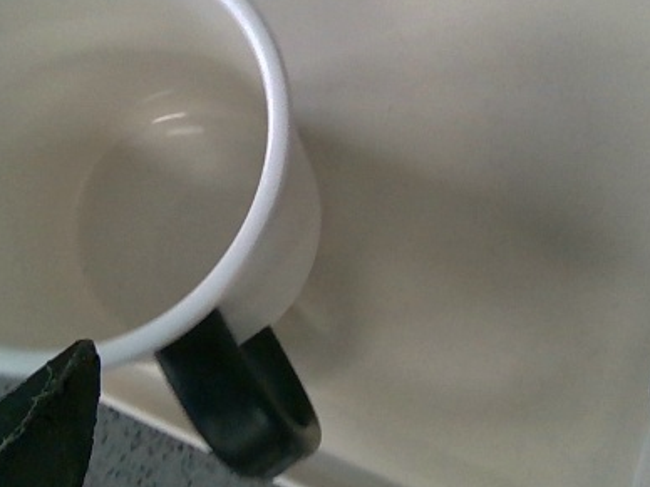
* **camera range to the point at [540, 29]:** 216 mm
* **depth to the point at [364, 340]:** 200 mm
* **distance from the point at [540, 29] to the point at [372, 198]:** 79 mm
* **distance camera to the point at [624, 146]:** 205 mm
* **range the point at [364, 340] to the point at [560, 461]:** 63 mm
